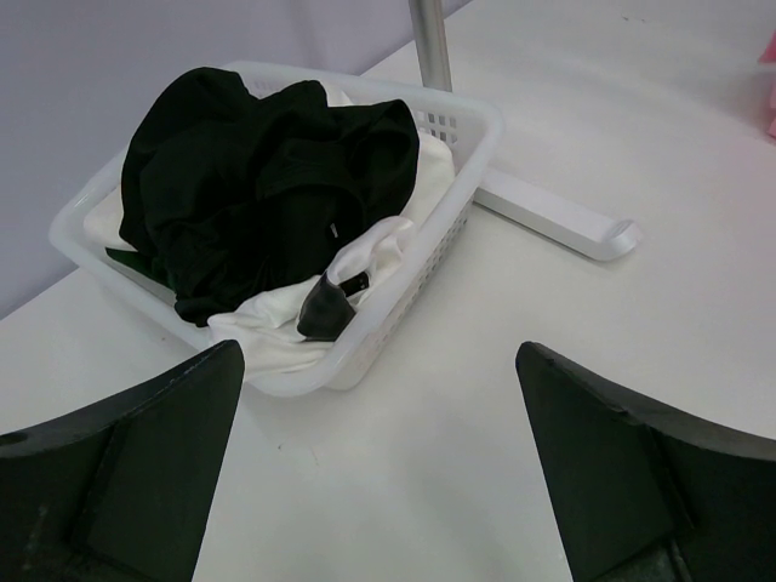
Input: If the camera pans steadily, which direction, right or left, makes the black garment at pixel (246, 190) drop out of view soonest?
Output: right
Input: Suppose the lens faces north horizontally: is the black garment at pixel (246, 190) more to the east or west of the image centre?
Output: west
Input: If this photo were printed and then turned round through a full circle, which side would the cloth at pixel (262, 324) be on, right or left?
Output: left
